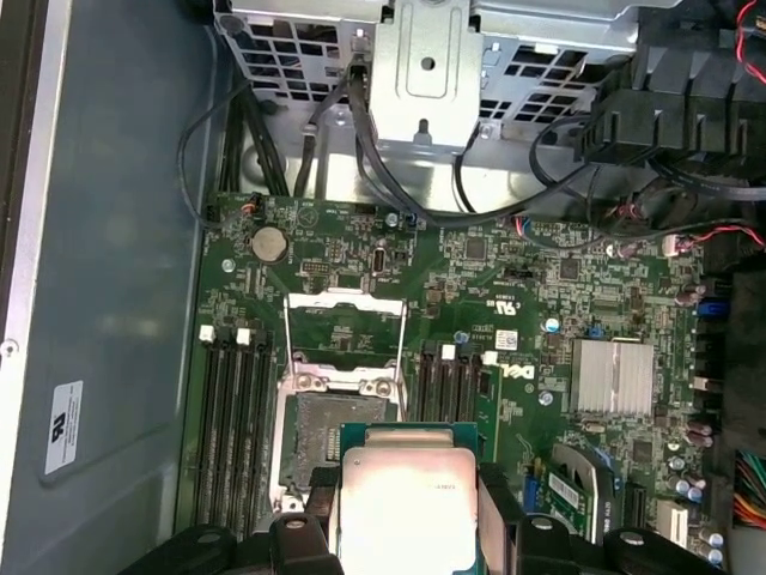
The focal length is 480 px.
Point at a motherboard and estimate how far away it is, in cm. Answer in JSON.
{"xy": [344, 312], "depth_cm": 28.2}
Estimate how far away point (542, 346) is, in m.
0.284
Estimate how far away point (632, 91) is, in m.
0.216
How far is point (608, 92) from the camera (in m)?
0.233
